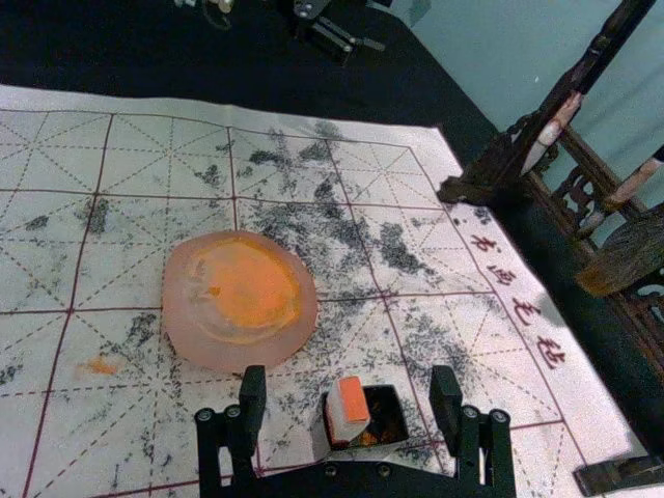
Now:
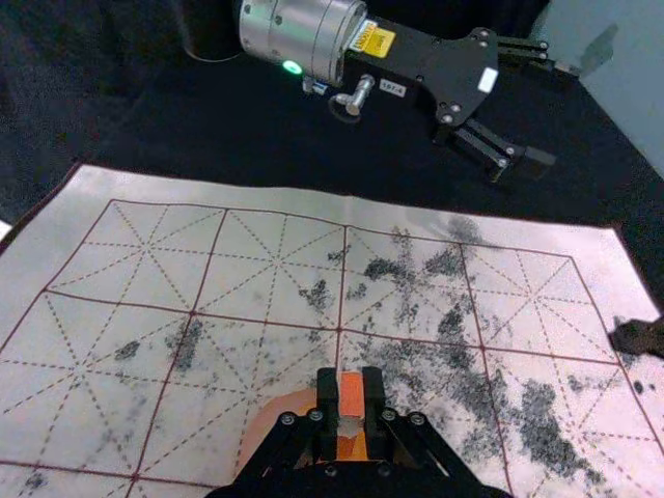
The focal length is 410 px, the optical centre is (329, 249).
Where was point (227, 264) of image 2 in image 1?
[122, 156]
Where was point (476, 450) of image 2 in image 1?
[350, 264]
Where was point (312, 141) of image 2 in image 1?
[186, 63]
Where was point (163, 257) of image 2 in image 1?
[54, 153]
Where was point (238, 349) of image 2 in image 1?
[146, 216]
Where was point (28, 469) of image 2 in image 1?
out of view
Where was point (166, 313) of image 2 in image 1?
[69, 195]
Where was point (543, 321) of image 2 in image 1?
[391, 186]
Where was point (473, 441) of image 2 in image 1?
[348, 259]
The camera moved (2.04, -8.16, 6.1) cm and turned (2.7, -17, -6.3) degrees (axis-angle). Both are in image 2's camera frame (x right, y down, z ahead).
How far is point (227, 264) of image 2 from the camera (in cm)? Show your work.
In image 1: (122, 156)
Lens distortion: small
Corrected for the turn = (122, 156) rotated by (-2.7, 17, 6.3) degrees = (268, 170)
Parallax in y = 170 − 264 = -94 px
Pixels from centre = 170 − 249 = -79 px
Depth = (focal length × move down − pixels from centre × move ahead) / parallax = (410 × (-8.16) − (-79) × 6.1) / (-94) = (-3345.6 − (-481.9)) / (-94) = -2863.7 / (-94) = 30.5 cm
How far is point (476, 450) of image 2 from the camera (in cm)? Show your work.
In image 1: (350, 264)
Lens distortion: small
Corrected for the turn = (350, 264) rotated by (-2.7, 17, 6.3) degrees = (475, 294)
Parallax in y = 294 − 450 = -156 px
Pixels from centre = 294 − 249 = 45 px
Depth = (focal length × move down − pixels from centre × move ahead) / parallax = (410 × (-8.16) − 45 × 6.1) / (-156) = (-3345.6 − 274.5) / (-156) = -3620.1 / (-156) = 23.2 cm
